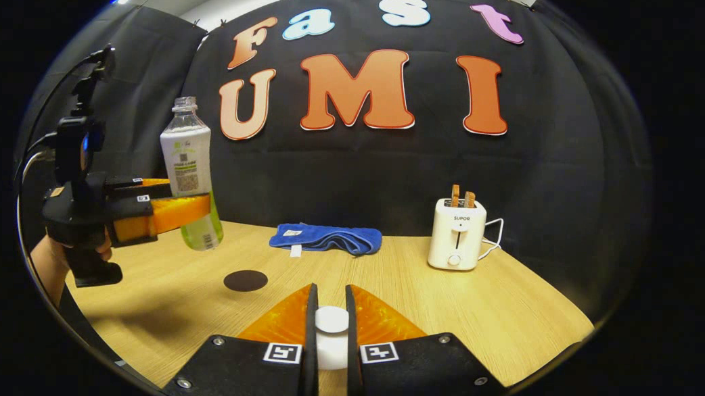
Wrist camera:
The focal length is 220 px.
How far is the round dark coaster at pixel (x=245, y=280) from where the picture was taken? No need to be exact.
about 41 cm

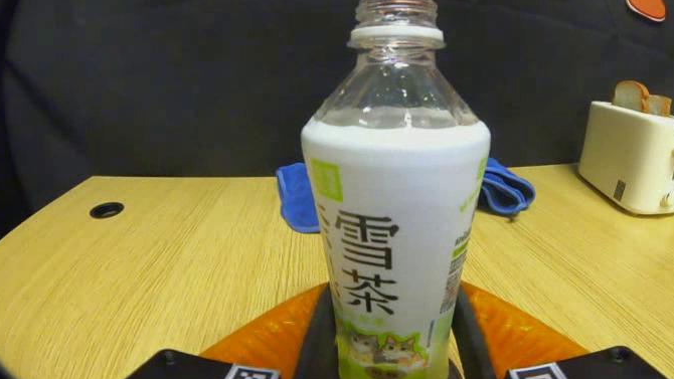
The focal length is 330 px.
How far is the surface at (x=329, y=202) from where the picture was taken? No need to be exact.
about 9 cm

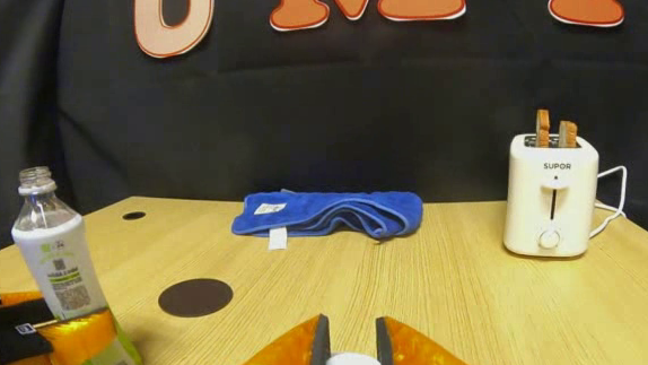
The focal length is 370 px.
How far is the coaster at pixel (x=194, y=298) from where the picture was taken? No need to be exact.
about 43 cm

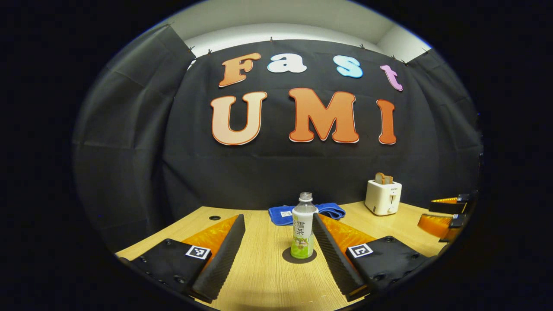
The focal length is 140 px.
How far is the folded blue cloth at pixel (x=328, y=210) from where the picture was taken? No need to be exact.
about 50 cm

